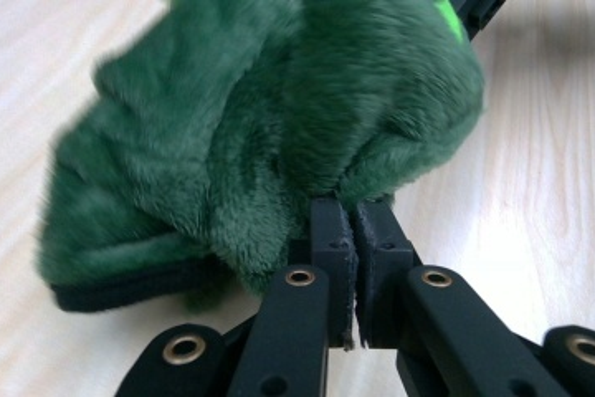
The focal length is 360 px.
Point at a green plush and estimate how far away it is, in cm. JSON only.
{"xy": [278, 103], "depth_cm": 9.6}
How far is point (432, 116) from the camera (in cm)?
9.2
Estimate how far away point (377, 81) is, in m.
0.094
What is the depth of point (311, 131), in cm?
9.4
